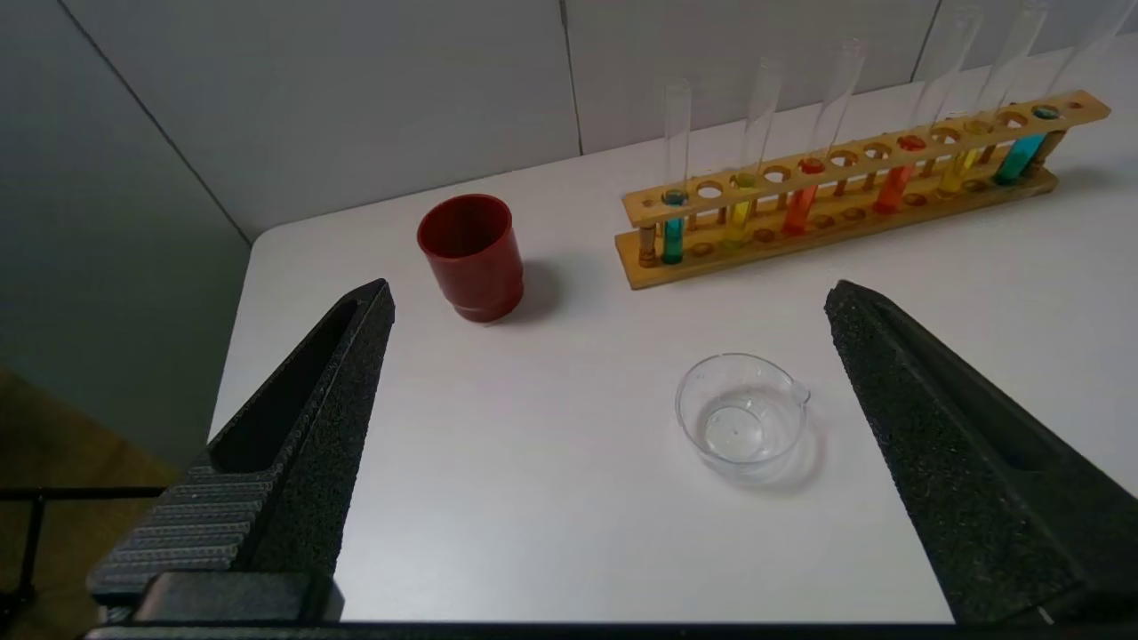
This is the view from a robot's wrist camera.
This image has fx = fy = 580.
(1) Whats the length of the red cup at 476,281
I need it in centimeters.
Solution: roughly 11.2cm
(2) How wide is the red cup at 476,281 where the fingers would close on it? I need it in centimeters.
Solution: roughly 7.4cm
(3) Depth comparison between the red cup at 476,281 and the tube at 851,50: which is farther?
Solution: the tube
